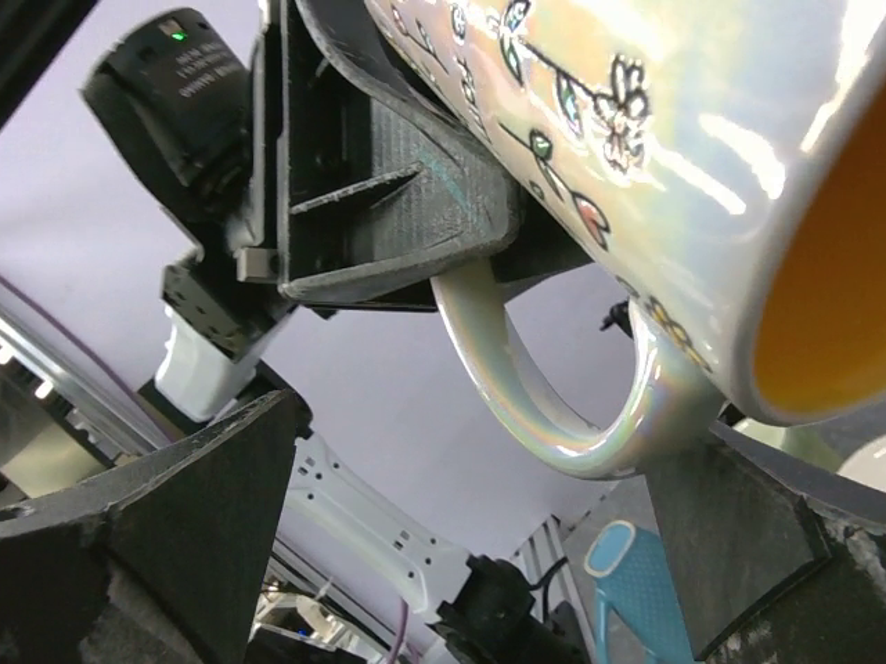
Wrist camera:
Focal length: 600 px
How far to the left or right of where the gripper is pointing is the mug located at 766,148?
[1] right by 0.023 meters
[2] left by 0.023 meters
[1]
